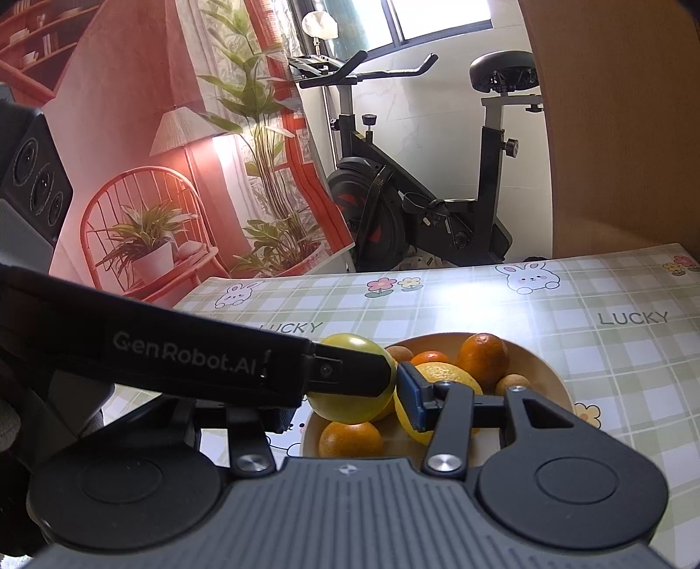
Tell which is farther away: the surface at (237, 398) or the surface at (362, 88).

I'd go with the surface at (362, 88).

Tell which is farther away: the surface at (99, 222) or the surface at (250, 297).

I'd go with the surface at (99, 222).

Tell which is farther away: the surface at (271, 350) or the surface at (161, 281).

I'd go with the surface at (161, 281).

